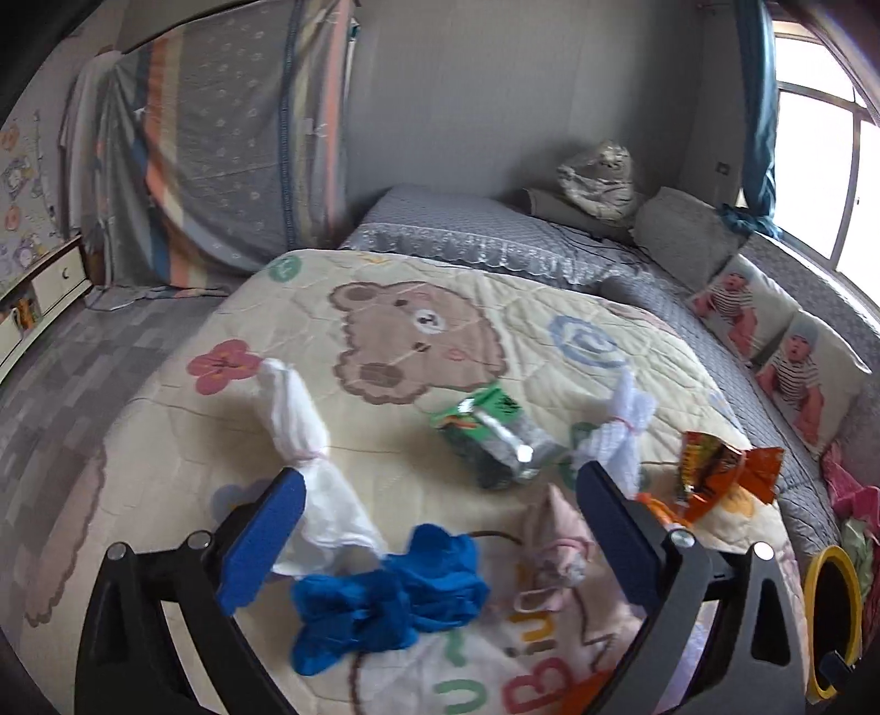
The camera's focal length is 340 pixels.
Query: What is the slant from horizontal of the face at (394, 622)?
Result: 29 degrees
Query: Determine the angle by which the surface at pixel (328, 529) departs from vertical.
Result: 60 degrees
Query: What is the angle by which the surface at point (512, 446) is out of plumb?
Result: 78 degrees
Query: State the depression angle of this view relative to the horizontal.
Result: 38 degrees
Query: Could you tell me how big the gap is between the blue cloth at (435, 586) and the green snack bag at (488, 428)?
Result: 5.4 centimetres
